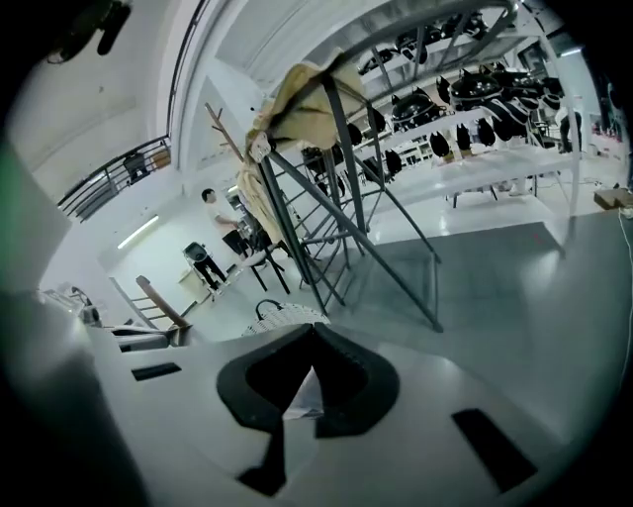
If you measured from the camera, would the spot at pixel (x=347, y=145) or the spot at pixel (x=216, y=145) be closer?
Answer:
spot at pixel (x=347, y=145)
Estimate how far from the lens the spot at pixel (x=236, y=314) is. Report lengths in cm.
Answer:
161
Estimate depth: the spot at pixel (x=249, y=238). Report lengths in cm.
Answer:
159
Pick the nearer of the spot at pixel (x=292, y=136) and the spot at pixel (x=423, y=219).
Answer:
spot at pixel (x=292, y=136)
